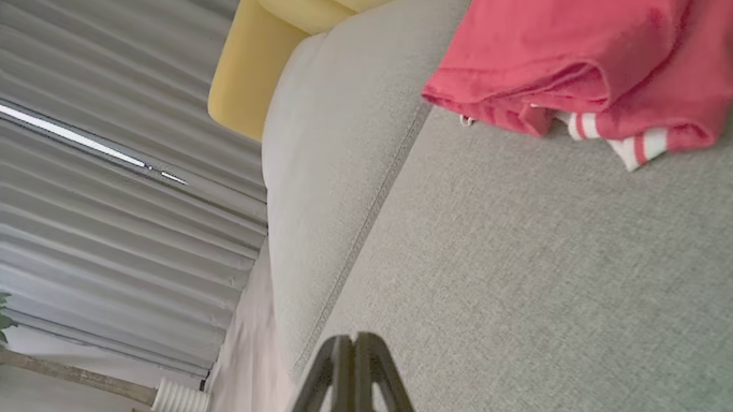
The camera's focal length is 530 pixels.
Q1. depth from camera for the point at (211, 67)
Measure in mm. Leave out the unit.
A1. 3483

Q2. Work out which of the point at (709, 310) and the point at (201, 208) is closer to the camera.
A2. point at (709, 310)

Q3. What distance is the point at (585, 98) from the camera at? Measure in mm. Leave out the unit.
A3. 191

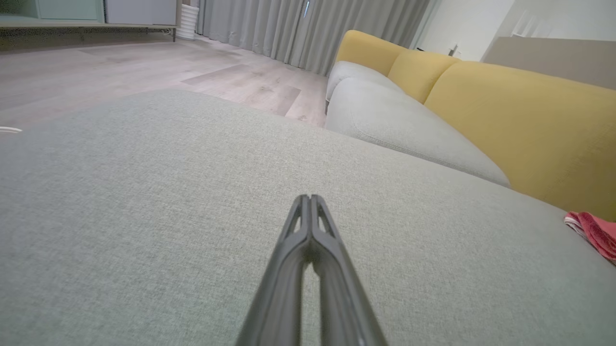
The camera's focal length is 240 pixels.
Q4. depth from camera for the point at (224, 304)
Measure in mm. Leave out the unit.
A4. 147

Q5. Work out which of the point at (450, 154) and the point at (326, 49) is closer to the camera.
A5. point at (450, 154)

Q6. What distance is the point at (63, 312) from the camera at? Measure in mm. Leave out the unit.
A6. 119

